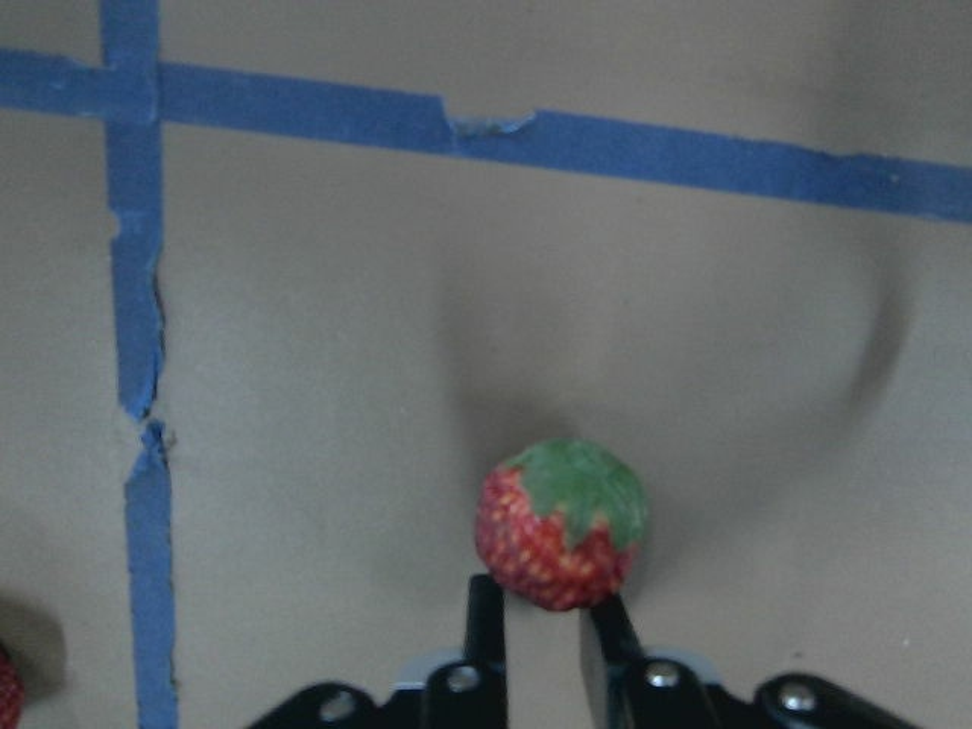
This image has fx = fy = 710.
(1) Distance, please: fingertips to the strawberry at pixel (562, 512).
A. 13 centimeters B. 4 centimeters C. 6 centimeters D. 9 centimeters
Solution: B. 4 centimeters
